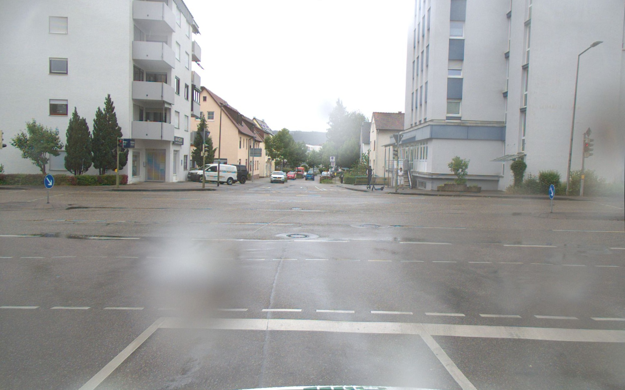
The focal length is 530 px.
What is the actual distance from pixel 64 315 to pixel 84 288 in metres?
1.86

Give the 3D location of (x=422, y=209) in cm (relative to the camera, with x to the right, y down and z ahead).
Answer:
(478, 78, 2409)

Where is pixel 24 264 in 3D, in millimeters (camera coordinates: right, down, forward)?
(-5938, 1411, 10665)

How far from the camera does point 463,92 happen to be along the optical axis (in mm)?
39597

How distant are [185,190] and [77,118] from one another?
321 inches

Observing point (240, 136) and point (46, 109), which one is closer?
point (46, 109)

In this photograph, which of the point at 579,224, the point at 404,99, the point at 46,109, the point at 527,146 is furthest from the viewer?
the point at 404,99

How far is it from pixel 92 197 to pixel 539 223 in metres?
21.6

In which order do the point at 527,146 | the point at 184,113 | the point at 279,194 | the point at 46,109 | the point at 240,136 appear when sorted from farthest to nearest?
the point at 240,136
the point at 184,113
the point at 46,109
the point at 527,146
the point at 279,194

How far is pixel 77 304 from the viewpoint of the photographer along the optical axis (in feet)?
23.6

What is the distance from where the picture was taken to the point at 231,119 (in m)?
67.9

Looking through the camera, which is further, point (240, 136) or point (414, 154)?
point (240, 136)

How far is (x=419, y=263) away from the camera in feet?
36.7

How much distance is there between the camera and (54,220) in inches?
733

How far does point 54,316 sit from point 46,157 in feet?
114

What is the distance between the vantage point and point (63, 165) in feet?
122

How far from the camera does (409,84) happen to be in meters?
51.4

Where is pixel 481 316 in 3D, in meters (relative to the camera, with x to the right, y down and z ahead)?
(2.05, 1.48, 6.55)

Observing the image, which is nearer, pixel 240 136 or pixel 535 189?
pixel 535 189

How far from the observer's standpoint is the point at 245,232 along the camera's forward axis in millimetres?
16486

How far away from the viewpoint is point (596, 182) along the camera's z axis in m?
32.0

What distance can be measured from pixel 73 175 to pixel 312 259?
31.0 metres

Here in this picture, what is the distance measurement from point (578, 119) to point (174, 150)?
30139mm
